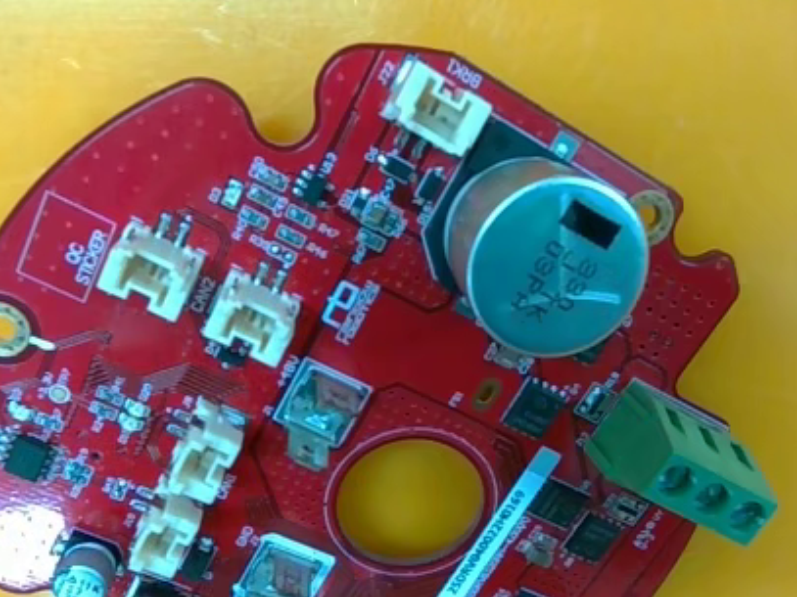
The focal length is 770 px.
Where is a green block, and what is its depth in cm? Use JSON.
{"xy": [684, 464], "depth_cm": 7.9}
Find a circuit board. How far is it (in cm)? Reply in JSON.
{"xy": [351, 425], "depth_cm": 8.8}
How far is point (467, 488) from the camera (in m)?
0.097
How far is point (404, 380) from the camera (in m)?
0.087
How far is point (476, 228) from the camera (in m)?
0.066
